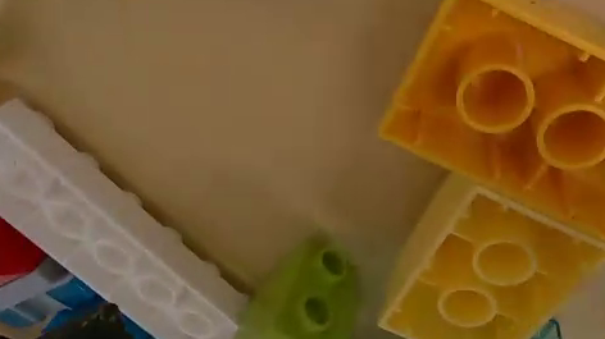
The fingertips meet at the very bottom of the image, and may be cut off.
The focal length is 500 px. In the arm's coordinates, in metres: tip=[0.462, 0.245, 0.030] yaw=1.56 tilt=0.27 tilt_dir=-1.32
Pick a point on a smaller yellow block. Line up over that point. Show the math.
Smaller yellow block: pixel (519, 307)
Going straight down, the gripper lands at: (408, 202)
Error right in the image: about 0.029 m
Error up in the image: about -0.012 m
Image right, in the arm's axes = (cos(yaw), sin(yaw)) = (cos(1.56), sin(1.56)) = (0.011, 1.000)
Image up, in the arm's axes = (-sin(yaw), cos(yaw)) = (-1.000, 0.011)
Move = error right * image right + error up * image up = 0.029 * (0.011, 1.000) + (-0.012) * (-1.000, 0.011) = (0.012, 0.029) m
Goal = tip + move = (0.462, 0.245) + (0.012, 0.029) = (0.474, 0.274) m
Length of the move = sqrt(0.012^2 + 0.029^2) = 0.031 m
Lined up before moving (within 0.02 m)? 0.031 >= 0.02, so no
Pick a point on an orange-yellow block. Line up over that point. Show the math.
Orange-yellow block: pixel (547, 160)
Going straight down, the gripper lands at: (408, 202)
Error right in the image: about 0.029 m
Error up in the image: about 0.030 m
Image right, in the arm's axes = (cos(yaw), sin(yaw)) = (cos(1.56), sin(1.56)) = (0.011, 1.000)
Image up, in the arm's axes = (-sin(yaw), cos(yaw)) = (-1.000, 0.011)
Move = error right * image right + error up * image up = 0.029 * (0.011, 1.000) + 0.030 * (-1.000, 0.011) = (-0.030, 0.029) m
Goal = tip + move = (0.462, 0.245) + (-0.030, 0.029) = (0.432, 0.274) m
Length of the move = sqrt((-0.030)^2 + 0.029^2) = 0.042 m
Lined up before moving (within 0.02 m)? 0.042 >= 0.02, so no
